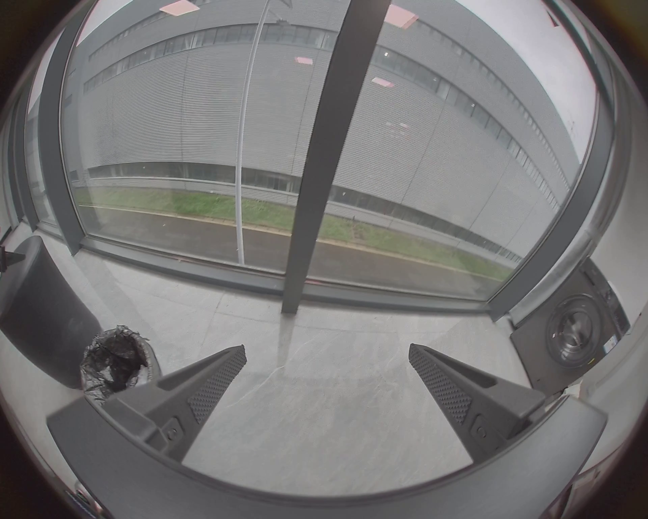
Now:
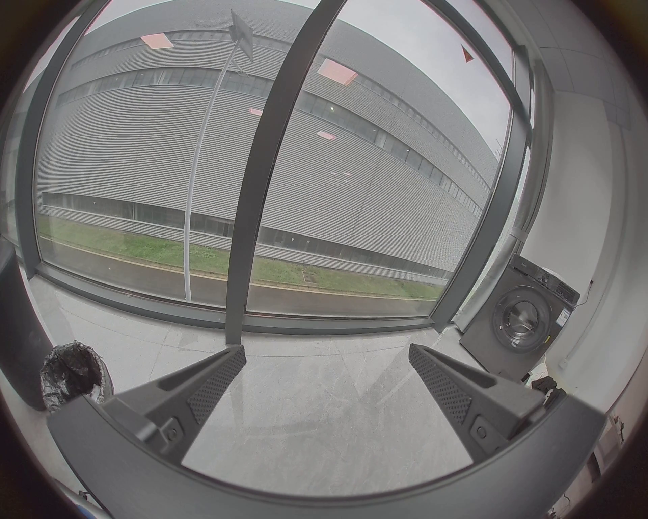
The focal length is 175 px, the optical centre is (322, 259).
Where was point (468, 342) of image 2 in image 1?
[518, 339]
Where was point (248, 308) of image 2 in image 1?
[307, 275]
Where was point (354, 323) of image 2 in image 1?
[413, 300]
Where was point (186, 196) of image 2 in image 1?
[235, 152]
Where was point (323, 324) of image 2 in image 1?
[383, 297]
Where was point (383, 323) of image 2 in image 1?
[442, 304]
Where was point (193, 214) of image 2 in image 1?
[244, 169]
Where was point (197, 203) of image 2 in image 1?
[248, 158]
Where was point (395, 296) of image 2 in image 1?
[461, 276]
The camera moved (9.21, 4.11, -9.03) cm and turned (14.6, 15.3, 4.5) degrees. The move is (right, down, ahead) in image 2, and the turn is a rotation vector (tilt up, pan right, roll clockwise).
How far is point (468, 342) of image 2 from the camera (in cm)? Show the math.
In image 1: (518, 339)
Lens distortion: too large to triangulate
Depth by eye ≈ 107.0 cm
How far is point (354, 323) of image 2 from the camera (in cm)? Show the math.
In image 1: (413, 300)
Lens distortion: too large to triangulate
Depth by eye ≈ 97.2 cm
